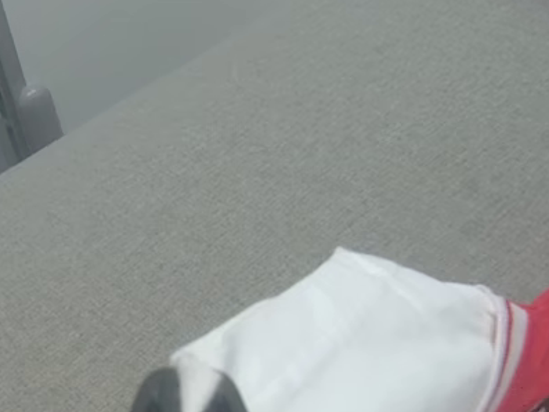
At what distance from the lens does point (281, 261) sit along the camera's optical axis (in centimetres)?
35.1

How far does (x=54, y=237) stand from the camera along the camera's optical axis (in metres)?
0.38

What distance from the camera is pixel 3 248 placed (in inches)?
15.02

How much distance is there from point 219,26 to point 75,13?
0.21 meters

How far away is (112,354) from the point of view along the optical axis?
313 mm

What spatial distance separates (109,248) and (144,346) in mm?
75

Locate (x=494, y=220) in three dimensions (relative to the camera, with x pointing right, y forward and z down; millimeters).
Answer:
(113, 370, 9)

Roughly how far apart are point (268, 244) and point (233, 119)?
12.3 centimetres

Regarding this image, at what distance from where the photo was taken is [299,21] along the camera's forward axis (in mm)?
557

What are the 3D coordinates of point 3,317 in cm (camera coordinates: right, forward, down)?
(-14.1, 33.7, 5.7)

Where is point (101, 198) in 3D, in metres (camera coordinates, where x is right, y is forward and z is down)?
(-0.105, 0.408, -0.004)

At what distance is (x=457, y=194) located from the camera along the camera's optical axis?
386 mm

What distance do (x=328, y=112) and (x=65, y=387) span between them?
244 millimetres

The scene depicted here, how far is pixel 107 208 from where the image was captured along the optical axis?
0.40 meters

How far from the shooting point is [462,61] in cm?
48.8

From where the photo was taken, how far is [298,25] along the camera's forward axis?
55.0 cm

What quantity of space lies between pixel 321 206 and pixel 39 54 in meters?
0.44
